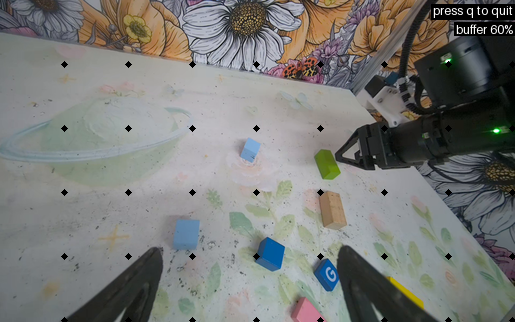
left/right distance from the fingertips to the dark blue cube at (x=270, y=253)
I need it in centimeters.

It comes to 2.9 cm to the right.

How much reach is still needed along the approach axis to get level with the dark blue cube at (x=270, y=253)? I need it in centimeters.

Approximately 10.8 cm.

